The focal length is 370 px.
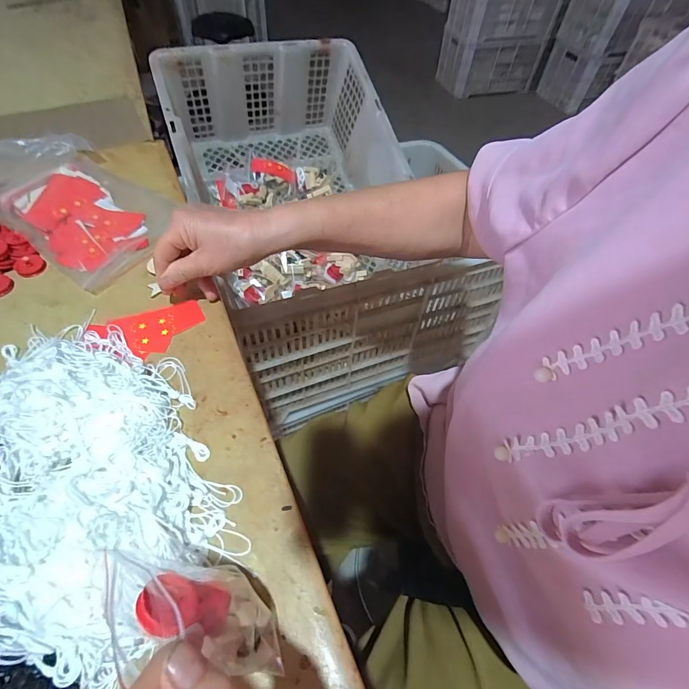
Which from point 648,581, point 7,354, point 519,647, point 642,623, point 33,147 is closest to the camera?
point 648,581

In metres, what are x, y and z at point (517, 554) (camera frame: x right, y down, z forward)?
(0.123, 0.149, 0.266)

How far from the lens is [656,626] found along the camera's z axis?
7.48 inches

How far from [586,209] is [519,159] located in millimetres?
98

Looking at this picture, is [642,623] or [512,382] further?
[512,382]

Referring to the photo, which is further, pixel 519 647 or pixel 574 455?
pixel 519 647

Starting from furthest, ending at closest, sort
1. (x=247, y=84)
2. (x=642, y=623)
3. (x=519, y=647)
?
(x=247, y=84)
(x=519, y=647)
(x=642, y=623)

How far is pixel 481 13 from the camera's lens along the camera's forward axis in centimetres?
203.0

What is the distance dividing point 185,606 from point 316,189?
0.722 metres

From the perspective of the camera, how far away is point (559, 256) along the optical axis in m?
0.263

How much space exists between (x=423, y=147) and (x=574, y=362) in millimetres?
765

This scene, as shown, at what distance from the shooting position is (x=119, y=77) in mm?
769

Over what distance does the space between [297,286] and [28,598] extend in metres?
0.529

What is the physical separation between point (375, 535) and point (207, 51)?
76.9 cm

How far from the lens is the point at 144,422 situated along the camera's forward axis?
304mm

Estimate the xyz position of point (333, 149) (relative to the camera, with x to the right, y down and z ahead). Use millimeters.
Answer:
(-25, -426, 807)

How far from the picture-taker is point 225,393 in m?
0.341

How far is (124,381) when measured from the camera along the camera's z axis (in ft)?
1.040

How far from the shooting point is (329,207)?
0.357 metres

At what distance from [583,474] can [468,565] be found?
0.544ft

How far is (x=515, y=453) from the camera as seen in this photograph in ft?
0.840

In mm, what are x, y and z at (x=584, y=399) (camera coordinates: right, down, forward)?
(144, 33, 225)

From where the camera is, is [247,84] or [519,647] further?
[247,84]
